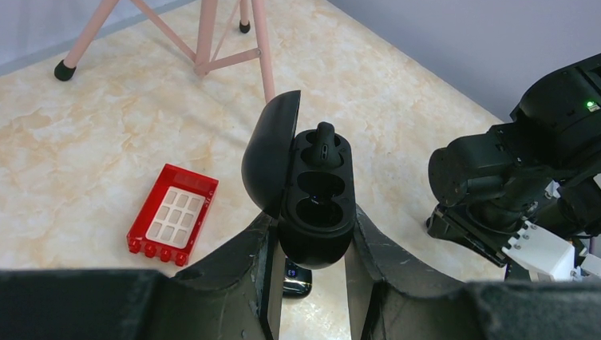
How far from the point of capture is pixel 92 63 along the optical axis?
19.47 inches

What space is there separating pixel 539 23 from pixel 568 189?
14.61 inches

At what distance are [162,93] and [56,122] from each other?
0.135m

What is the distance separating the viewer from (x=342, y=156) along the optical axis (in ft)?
0.415

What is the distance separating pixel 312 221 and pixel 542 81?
278 millimetres

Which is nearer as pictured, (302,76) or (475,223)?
(475,223)

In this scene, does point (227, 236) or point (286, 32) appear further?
point (286, 32)

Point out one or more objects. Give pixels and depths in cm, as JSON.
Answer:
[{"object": "open charging case", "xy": [314, 184], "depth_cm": 11.9}]

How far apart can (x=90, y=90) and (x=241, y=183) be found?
0.783 feet

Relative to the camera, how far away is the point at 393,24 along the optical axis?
0.820 m

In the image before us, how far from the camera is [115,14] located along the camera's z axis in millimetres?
553

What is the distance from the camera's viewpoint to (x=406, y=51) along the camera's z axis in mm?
842

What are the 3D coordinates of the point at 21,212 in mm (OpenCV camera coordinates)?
(-286, 44, 361)

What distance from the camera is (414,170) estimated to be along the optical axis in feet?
1.900

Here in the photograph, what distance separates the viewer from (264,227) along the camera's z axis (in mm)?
110

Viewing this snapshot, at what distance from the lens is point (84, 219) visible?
1.234 ft

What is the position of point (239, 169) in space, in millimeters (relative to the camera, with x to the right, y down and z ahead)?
(-83, -1, 471)

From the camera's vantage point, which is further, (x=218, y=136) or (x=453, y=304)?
(x=218, y=136)
